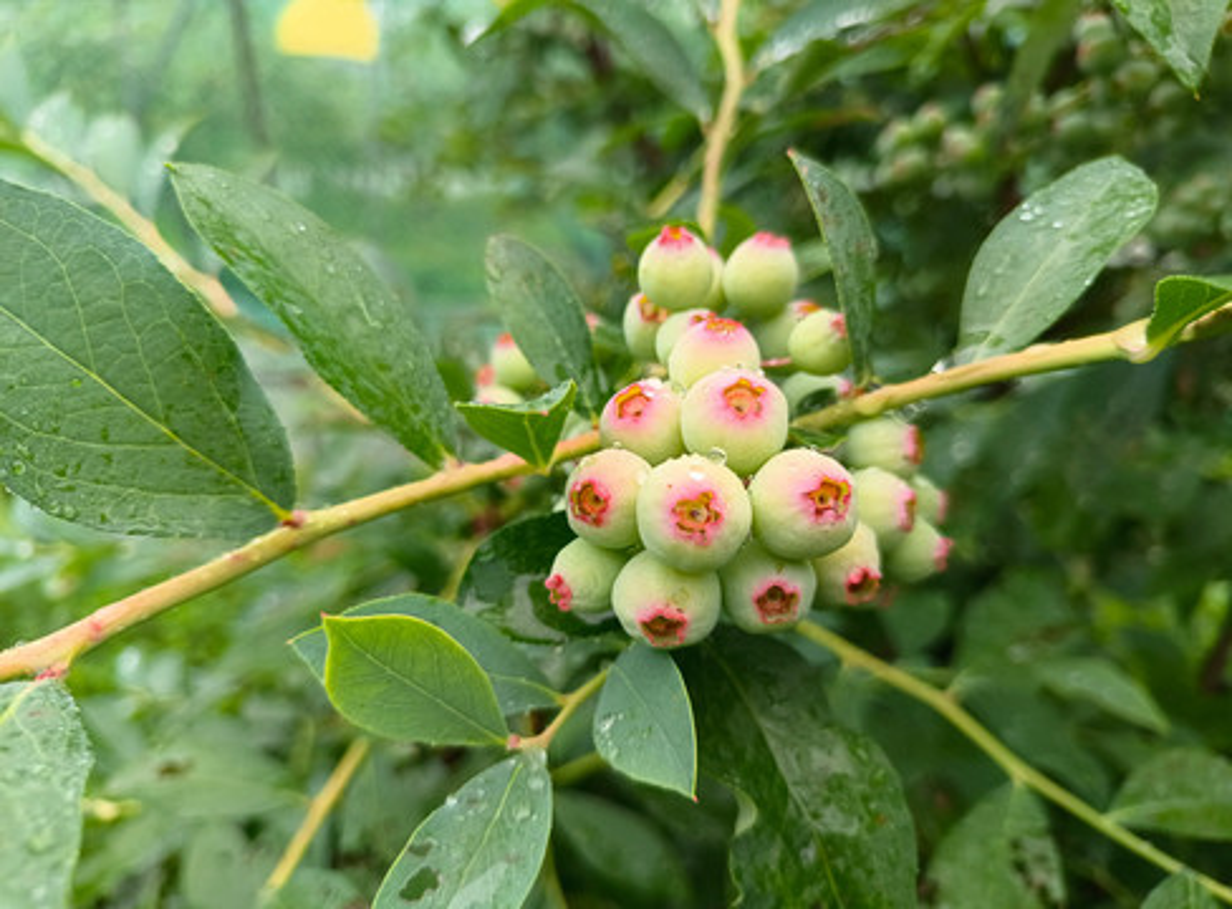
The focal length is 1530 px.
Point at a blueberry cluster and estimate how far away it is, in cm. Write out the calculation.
Location: (733, 465)
Edge pixels: (698, 238), (753, 632)
Span in pixels = √((753 - 698)² + (632 - 238)²) = 398 px
Real span ≈ 5.1 cm
Depth = focal length · real span / span in pixels = 1530 · 5.1 / 398 = 19.6 cm
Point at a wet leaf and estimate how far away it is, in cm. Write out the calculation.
Location: (647, 720)
Edge pixels: (627, 650), (670, 789)
Span in pixels = √((670 - 627)² + (789 - 650)²) = 145 px
Real span ≈ 1.7 cm
Depth = focal length · real span / span in pixels = 1530 · 1.7 / 145 = 17.9 cm
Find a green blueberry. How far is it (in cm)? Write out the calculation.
Location: (665, 602)
Edge pixels: (612, 589), (718, 617)
Span in pixels = √((718 - 612)² + (617 - 589)²) = 110 px
Real span ≈ 1.4 cm
Depth = focal length · real span / span in pixels = 1530 · 1.4 / 110 = 19.5 cm
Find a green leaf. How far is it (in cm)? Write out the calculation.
Location: (324, 304)
Edge pixels: (195, 165), (453, 448)
Span in pixels = √((453 - 195)² + (448 - 165)²) = 383 px
Real span ≈ 5.1 cm
Depth = focal length · real span / span in pixels = 1530 · 5.1 / 383 = 20.4 cm
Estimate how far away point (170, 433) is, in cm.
19.9
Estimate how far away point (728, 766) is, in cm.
20.4
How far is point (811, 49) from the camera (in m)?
0.292
